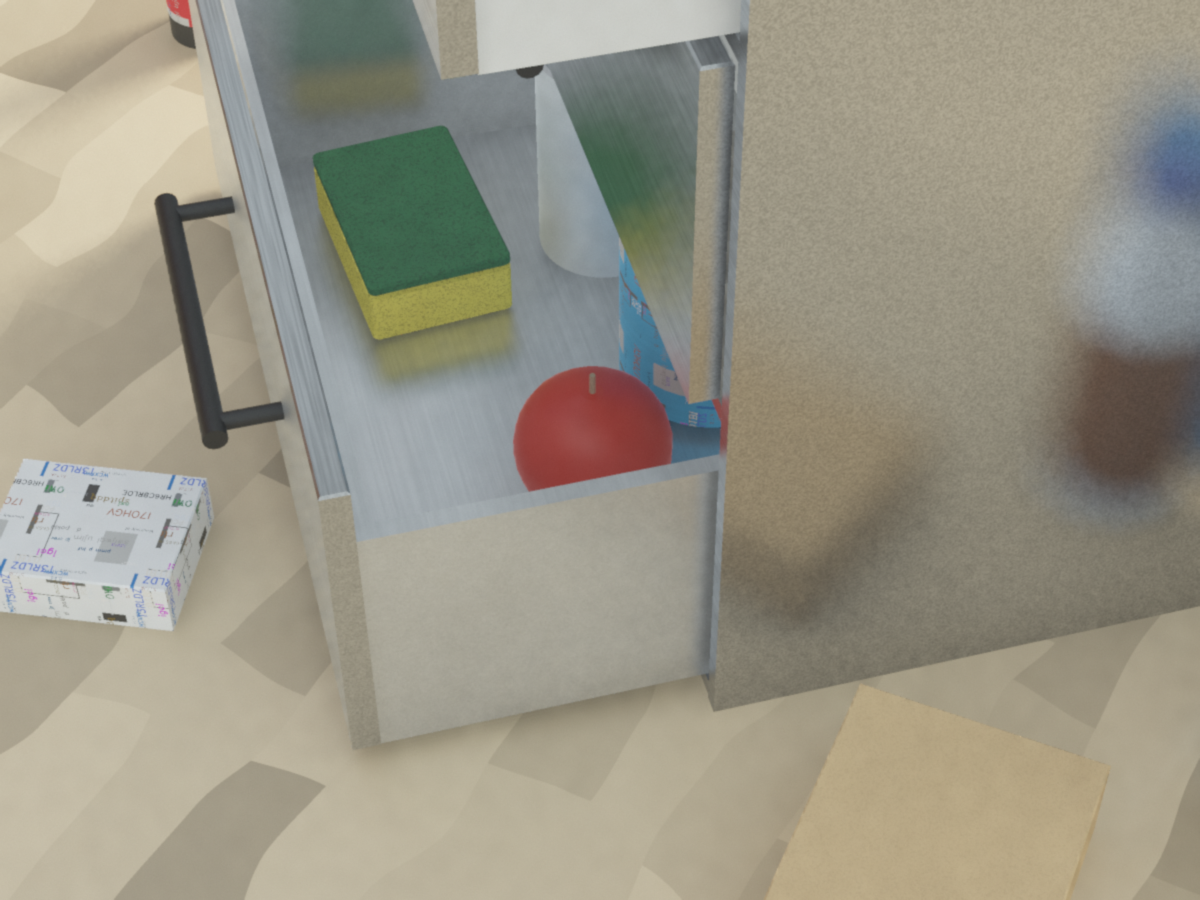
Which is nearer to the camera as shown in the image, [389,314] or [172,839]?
[172,839]

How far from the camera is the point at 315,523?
87.4 cm

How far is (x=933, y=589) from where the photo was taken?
3.078 feet

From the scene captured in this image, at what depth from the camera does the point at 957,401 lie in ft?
2.82

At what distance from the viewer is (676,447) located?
1050mm

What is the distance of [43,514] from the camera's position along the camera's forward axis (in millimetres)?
1001

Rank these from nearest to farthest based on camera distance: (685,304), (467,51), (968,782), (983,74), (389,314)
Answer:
(467,51) → (983,74) → (685,304) → (968,782) → (389,314)

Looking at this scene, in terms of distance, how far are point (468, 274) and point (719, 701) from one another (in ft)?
0.85

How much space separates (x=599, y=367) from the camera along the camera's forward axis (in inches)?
39.43

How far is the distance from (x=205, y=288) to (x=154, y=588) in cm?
22.3

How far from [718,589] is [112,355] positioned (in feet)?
1.20

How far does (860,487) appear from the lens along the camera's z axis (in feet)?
2.89

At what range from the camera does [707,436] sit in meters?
1.05

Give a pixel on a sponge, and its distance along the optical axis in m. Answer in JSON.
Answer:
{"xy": [412, 232], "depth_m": 1.102}

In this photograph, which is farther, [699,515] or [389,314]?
[389,314]

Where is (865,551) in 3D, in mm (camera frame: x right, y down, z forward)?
(106, 40, 909)

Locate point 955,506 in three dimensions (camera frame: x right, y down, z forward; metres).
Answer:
(0.141, 0.022, 0.903)

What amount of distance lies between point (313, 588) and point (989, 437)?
31.2 centimetres
